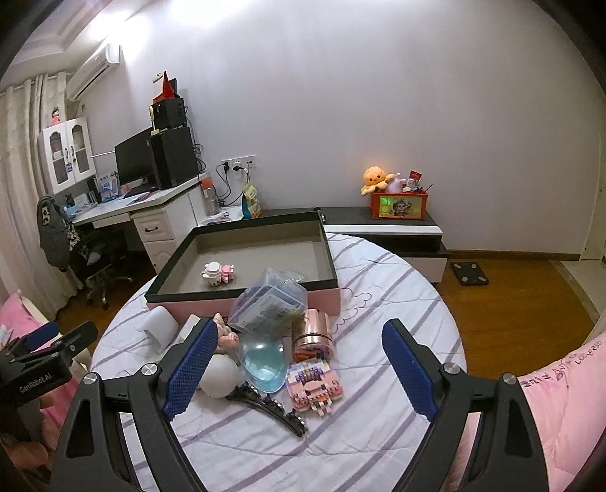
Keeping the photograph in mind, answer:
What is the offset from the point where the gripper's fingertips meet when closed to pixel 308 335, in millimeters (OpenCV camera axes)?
(9, 43, 109)

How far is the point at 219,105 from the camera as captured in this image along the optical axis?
1.237m

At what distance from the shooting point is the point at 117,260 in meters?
1.545

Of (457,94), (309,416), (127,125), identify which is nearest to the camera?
(309,416)

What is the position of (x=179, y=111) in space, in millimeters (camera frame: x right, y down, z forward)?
(-768, -960, 1145)

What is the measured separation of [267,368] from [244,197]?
1254 mm

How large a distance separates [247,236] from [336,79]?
1208mm

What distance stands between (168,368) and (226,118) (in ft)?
5.288

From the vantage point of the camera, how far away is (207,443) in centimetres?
16.4

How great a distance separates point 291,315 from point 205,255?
303mm

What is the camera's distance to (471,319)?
1.025 m

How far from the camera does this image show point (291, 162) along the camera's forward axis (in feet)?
4.588

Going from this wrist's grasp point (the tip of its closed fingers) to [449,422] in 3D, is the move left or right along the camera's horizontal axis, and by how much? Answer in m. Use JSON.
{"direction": "right", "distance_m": 0.041}

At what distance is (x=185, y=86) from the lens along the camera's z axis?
3.820 ft

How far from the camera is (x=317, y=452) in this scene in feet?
0.512

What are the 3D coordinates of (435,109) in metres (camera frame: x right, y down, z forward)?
(0.843, -0.922, 1.029)

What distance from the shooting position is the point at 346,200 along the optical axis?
147.2cm

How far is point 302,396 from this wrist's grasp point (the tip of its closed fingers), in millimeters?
113

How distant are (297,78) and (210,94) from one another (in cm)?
59.8

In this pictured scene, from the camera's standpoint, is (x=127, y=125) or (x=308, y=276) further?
(x=127, y=125)

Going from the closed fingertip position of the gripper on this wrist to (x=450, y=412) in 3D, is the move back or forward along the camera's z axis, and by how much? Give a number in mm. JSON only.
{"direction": "back", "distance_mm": 83}

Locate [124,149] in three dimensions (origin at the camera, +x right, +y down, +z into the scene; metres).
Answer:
(-1.370, -0.867, 1.308)

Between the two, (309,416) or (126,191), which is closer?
(309,416)

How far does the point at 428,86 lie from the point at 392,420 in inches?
62.98

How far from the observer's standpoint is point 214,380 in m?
0.201

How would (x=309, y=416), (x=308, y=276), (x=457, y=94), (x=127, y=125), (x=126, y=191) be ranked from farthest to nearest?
(x=126, y=191) > (x=127, y=125) > (x=457, y=94) > (x=308, y=276) > (x=309, y=416)

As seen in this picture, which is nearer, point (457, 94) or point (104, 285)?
point (457, 94)
